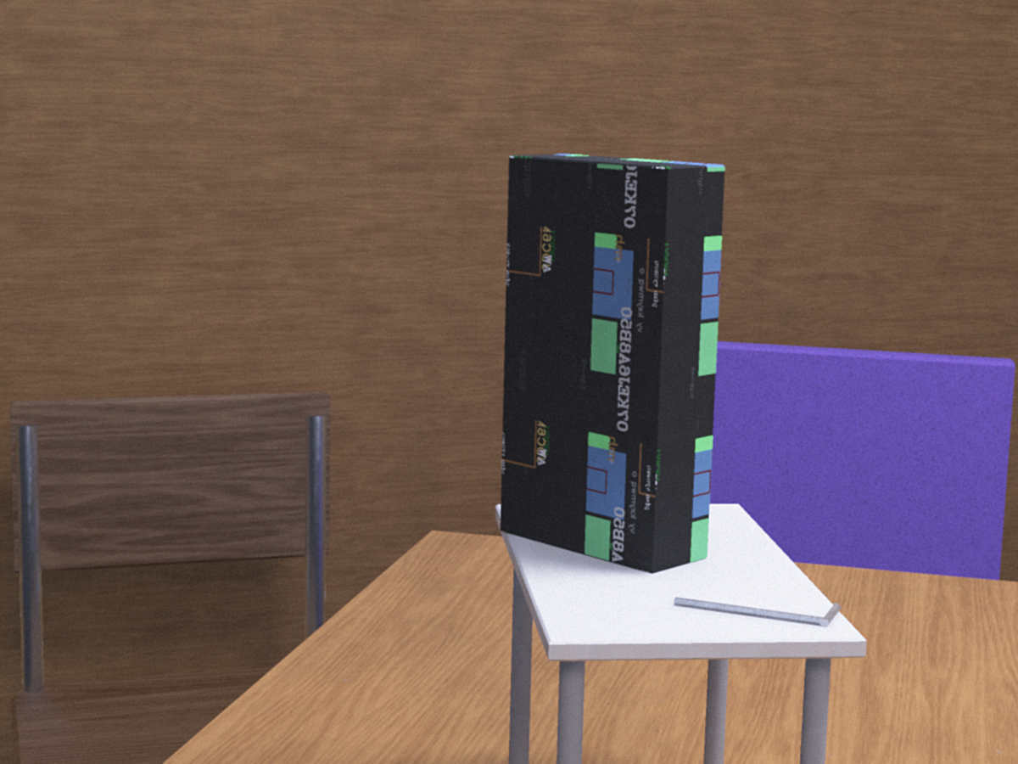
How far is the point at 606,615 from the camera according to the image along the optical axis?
690 millimetres

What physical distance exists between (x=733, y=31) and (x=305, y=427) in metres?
0.941

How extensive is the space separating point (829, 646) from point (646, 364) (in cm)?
14.2

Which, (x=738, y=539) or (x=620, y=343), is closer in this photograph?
(x=620, y=343)

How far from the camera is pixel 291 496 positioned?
241.4 cm

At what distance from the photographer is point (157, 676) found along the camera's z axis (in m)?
2.414

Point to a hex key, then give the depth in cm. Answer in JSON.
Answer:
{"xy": [759, 611], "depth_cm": 69.1}

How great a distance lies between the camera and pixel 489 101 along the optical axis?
8.727 ft

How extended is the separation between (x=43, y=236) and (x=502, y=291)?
68.8 centimetres

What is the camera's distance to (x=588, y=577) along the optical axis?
0.741 meters

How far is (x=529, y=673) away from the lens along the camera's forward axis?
854mm

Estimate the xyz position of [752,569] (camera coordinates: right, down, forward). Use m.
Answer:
(0.105, 0.081, 0.760)

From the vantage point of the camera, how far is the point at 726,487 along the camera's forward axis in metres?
2.101

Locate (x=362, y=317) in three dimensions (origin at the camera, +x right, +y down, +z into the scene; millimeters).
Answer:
(-220, -97, 2661)

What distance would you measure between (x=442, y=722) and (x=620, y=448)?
283mm

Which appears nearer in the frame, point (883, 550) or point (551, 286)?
point (551, 286)

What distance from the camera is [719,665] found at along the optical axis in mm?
862

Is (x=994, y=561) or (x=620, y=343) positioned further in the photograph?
(x=994, y=561)
